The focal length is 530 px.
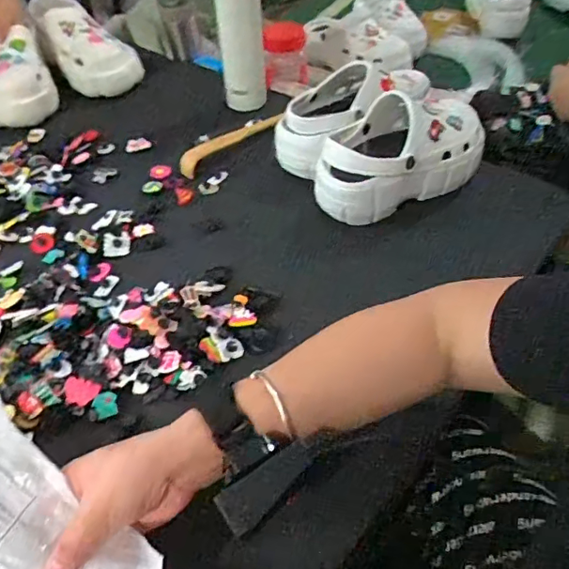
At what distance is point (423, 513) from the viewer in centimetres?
60.1

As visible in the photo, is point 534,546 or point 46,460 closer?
point 46,460

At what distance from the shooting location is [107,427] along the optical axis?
47.6 cm

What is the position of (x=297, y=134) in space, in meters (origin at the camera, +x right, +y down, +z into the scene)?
(0.016, -0.194, 0.680)

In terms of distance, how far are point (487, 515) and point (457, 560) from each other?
0.06m

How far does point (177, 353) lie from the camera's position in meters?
0.51

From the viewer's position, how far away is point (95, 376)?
492 millimetres

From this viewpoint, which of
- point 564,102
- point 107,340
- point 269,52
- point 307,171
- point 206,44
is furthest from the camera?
point 206,44

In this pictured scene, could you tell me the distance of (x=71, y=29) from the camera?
2.963ft

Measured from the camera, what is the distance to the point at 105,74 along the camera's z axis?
91.7 centimetres

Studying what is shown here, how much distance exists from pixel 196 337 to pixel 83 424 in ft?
0.42

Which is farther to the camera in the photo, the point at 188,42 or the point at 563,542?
the point at 188,42

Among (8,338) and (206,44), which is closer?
(8,338)

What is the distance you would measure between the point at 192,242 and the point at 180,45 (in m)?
0.57

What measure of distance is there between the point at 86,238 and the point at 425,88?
0.51m

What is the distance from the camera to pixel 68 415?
47.4cm

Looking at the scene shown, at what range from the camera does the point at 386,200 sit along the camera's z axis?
632mm

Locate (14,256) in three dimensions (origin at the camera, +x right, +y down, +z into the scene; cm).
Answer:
(-32.6, -3.3, 63.6)

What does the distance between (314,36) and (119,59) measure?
1.523 feet

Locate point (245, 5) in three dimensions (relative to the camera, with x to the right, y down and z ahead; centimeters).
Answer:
(-5.7, -40.6, 76.4)

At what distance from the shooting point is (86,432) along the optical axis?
473mm

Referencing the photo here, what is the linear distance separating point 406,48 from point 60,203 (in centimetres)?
83.9

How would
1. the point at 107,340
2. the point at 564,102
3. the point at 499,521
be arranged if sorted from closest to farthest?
the point at 107,340, the point at 499,521, the point at 564,102
